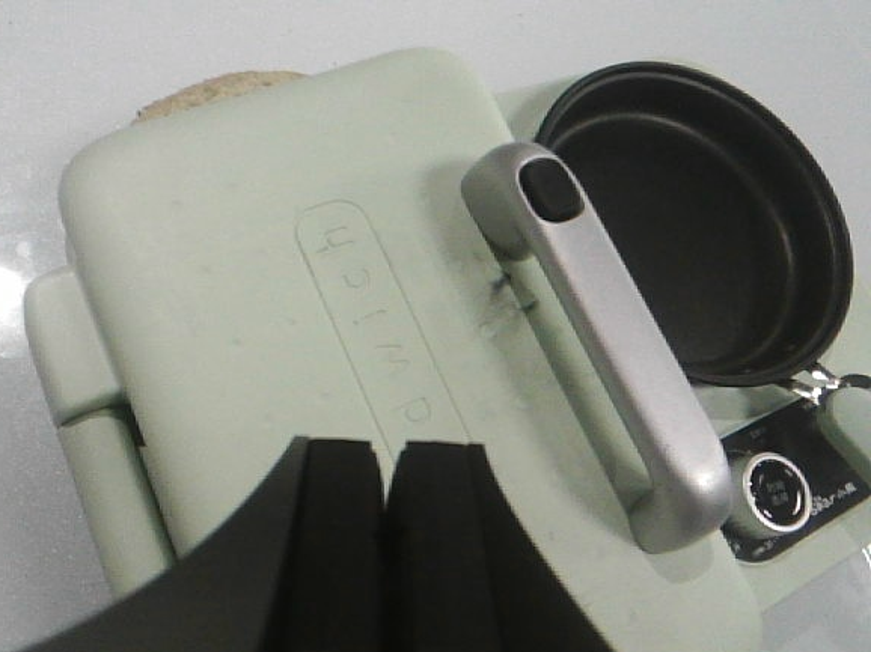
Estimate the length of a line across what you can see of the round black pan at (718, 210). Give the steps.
Physical size ~ 16.6 cm
Opposite edges: (621, 65), (812, 363)
Size in the image = sqrt((812 - 621)**2 + (363 - 65)**2) = 354 px
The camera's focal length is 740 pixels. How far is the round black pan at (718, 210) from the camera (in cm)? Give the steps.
Distance from the camera = focal length * physical size / size in the image = 740 * 16.6 / 354 = 34.7 cm
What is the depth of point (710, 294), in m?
0.35
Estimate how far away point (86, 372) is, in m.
0.24
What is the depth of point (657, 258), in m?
0.36
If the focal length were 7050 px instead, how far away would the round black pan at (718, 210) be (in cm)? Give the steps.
Distance from the camera = focal length * physical size / size in the image = 7050 * 16.6 / 354 = 330.6 cm
